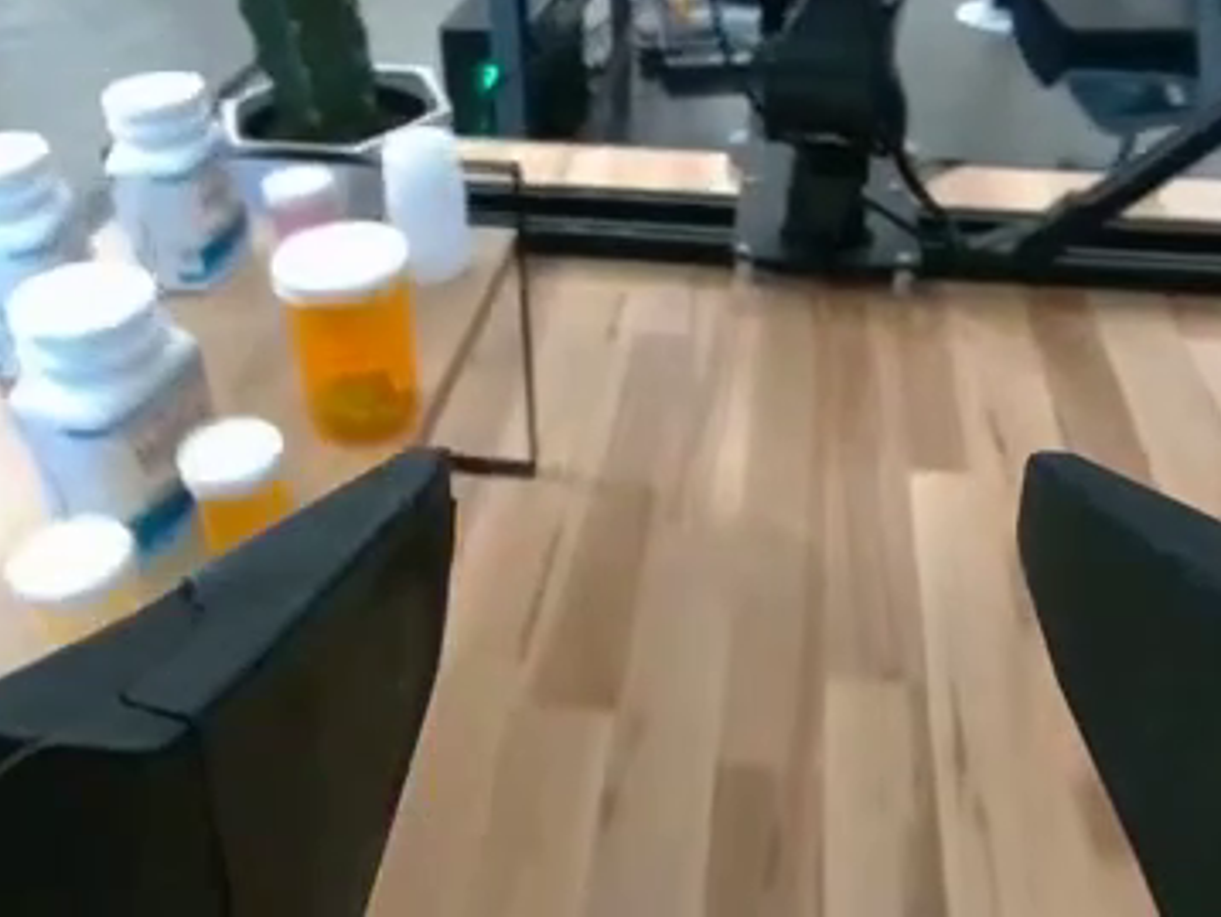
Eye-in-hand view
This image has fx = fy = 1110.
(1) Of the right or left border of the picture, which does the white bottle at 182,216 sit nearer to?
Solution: left
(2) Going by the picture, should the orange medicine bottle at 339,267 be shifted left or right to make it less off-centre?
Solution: right
